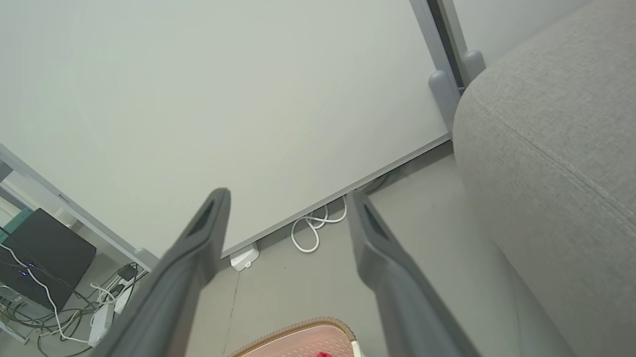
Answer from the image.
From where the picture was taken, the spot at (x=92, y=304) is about 127.2 centimeters away.
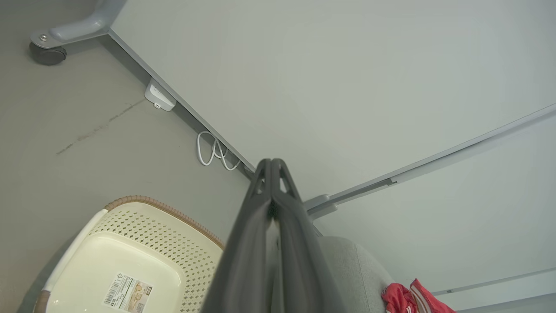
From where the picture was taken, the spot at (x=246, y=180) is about 89.2 centimeters away.
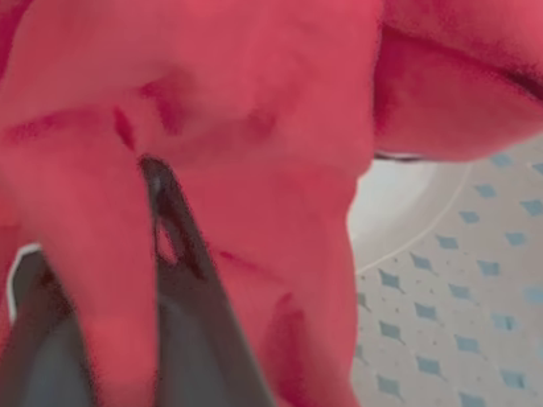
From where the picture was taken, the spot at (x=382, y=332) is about 20.0 centimeters away.
